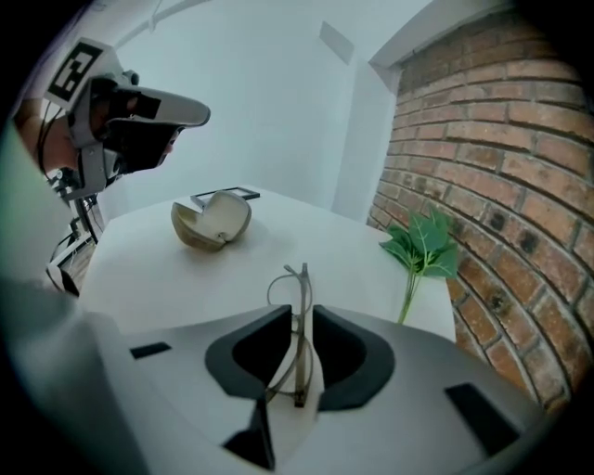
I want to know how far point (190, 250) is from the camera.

Roughly 20.7cm

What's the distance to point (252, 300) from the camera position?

Roughly 15.2cm

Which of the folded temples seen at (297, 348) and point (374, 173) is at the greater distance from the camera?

Point (374, 173)

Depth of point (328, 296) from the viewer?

Roughly 16.8cm

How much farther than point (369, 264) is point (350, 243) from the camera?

Roughly 5.3cm

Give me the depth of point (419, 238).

Roughly 18.3cm

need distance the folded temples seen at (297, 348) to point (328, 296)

Roughly 7.2cm

